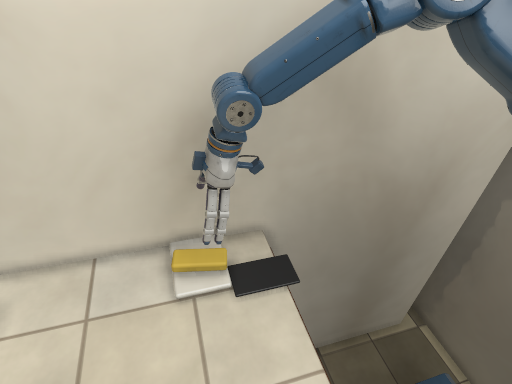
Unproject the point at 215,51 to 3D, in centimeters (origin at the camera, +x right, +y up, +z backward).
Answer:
(-7.3, 25.4, -55.8)

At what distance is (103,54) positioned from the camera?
51.1 centimetres

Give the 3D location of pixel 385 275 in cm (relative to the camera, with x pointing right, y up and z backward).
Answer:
(52.8, -34.1, -125.9)

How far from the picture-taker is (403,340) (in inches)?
61.11

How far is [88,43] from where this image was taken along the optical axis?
49.6 cm

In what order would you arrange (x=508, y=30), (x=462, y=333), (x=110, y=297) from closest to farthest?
(x=508, y=30)
(x=110, y=297)
(x=462, y=333)

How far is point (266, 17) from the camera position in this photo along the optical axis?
549 mm

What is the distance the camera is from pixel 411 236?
1135mm

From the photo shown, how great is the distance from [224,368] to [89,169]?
1.540ft

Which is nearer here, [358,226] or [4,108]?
[4,108]

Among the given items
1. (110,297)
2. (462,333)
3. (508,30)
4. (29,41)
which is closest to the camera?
(508,30)

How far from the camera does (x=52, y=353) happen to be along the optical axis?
1.913 feet

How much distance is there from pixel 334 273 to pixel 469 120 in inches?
25.45

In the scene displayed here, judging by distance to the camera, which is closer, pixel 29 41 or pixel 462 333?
pixel 29 41

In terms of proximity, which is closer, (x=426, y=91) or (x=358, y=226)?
(x=426, y=91)

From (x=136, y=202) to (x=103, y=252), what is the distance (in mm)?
174

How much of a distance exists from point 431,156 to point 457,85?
209 millimetres

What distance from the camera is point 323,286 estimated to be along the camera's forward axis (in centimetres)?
116.8

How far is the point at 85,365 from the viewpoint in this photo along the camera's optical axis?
1.868ft

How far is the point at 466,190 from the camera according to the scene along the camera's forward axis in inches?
41.70

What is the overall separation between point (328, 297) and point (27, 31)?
3.919 ft

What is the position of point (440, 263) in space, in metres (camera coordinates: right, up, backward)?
(0.885, -0.343, -1.481)

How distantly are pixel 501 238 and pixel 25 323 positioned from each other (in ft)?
4.983
